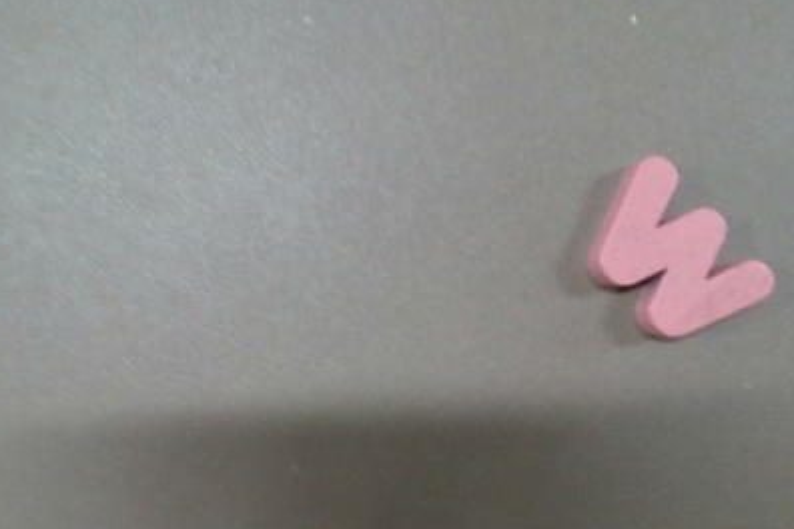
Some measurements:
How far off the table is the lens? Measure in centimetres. 15.4 cm
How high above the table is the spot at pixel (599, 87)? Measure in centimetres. 0.0 cm
